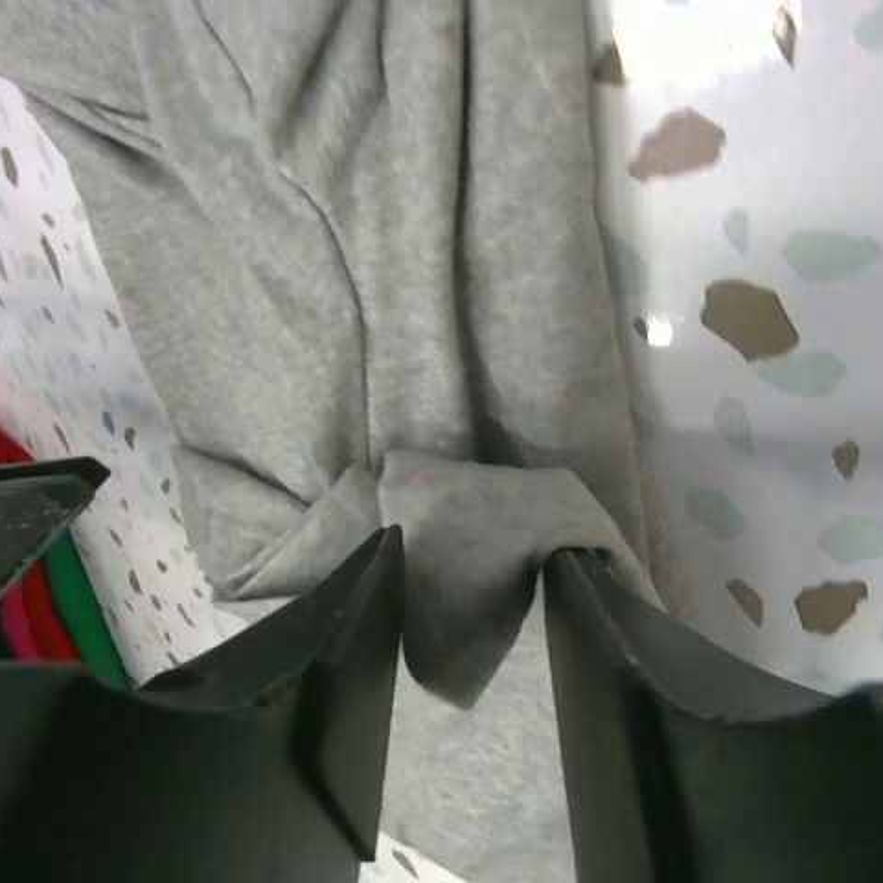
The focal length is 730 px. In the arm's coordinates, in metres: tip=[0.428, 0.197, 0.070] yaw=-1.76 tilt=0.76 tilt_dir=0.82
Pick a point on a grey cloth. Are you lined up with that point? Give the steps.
Grey cloth: at (339, 192)
Where the gripper would land if it went straight down: (471, 539)
Error right in the picture: about -0.079 m
Error up in the picture: about 0.055 m
Picture right, in the arm's axes = (cos(yaw), sin(yaw)) = (cos(-1.76), sin(-1.76)) = (-0.188, -0.982)
Picture up, in the arm's axes = (-sin(yaw), cos(yaw)) = (0.982, -0.188)
Move = error right * picture right + error up * picture up = -0.079 * (-0.188, -0.982) + 0.055 * (0.982, -0.188) = (0.069, 0.067) m
Goal = tip + move = (0.428, 0.197) + (0.069, 0.067) = (0.497, 0.264) m
Distance to move = sqrt(0.069^2 + 0.067^2) = 0.096 m
Lined up (within 0.02 m)? 0.096 >= 0.02, so no
